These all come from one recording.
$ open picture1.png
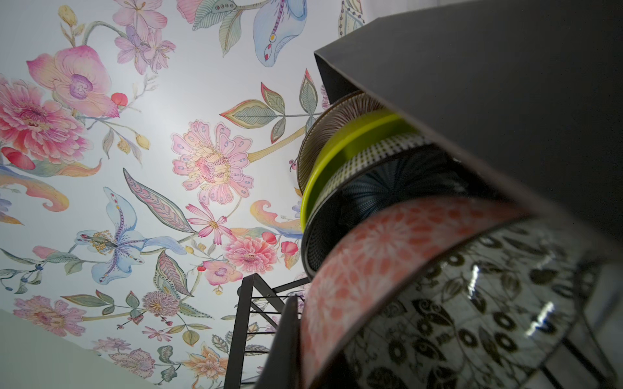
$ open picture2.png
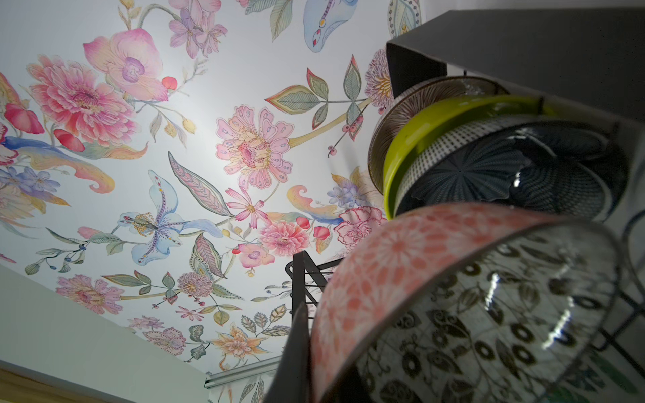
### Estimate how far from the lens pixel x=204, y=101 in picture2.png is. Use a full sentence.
Pixel x=204, y=101 in picture2.png appears at a camera distance of 35.6 cm.

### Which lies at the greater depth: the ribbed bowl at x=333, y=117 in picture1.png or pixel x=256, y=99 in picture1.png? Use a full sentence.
Of the two, the ribbed bowl at x=333, y=117 in picture1.png and pixel x=256, y=99 in picture1.png, the farther is pixel x=256, y=99 in picture1.png.

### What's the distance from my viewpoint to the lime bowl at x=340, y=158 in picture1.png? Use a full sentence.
The z-distance from the camera to the lime bowl at x=340, y=158 in picture1.png is 10.7 cm.

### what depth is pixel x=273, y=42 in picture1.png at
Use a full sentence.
The image puts pixel x=273, y=42 in picture1.png at a depth of 29.9 cm.

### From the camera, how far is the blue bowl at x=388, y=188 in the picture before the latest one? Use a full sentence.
Judging by eye, the blue bowl at x=388, y=188 in the picture before the latest one is 13.9 cm from the camera.

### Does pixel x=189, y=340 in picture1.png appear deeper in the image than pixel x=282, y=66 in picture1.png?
Yes.

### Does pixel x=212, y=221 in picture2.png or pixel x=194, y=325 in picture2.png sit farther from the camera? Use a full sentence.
Of pixel x=212, y=221 in picture2.png and pixel x=194, y=325 in picture2.png, the one sitting further away is pixel x=194, y=325 in picture2.png.

